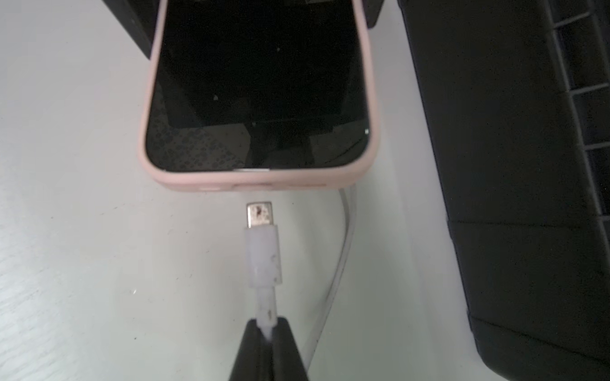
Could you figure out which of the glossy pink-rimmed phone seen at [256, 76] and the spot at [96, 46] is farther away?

I think the spot at [96, 46].

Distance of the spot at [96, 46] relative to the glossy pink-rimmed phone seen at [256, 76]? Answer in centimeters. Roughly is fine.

Somewhere around 13 cm.

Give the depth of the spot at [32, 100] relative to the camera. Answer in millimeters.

138 mm.

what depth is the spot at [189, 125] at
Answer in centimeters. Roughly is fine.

8 cm.

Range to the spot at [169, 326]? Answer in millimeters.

The camera is 168 mm from the spot at [169, 326].

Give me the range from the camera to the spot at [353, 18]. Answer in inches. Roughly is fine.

Roughly 4 in from the viewpoint.

